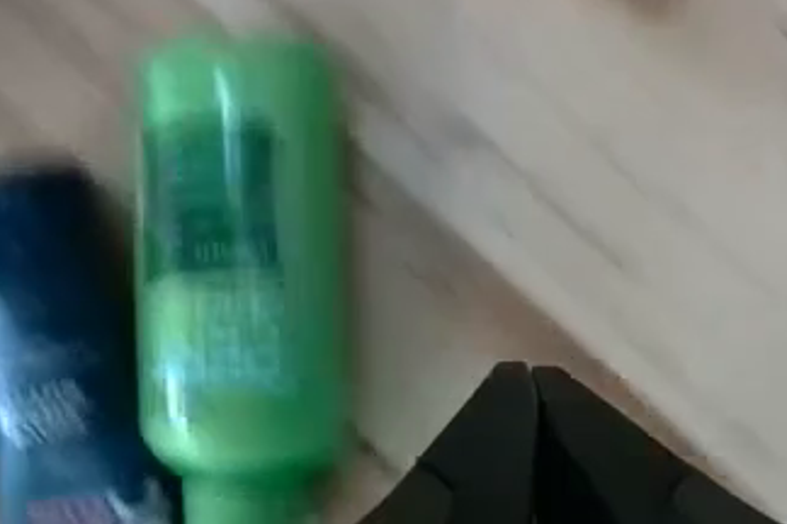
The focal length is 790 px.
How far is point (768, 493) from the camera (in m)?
0.149
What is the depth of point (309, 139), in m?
0.146
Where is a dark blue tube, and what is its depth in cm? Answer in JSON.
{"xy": [49, 399], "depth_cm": 14.8}
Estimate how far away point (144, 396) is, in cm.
14.7
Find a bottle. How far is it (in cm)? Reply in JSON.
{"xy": [239, 289], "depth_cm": 14.1}
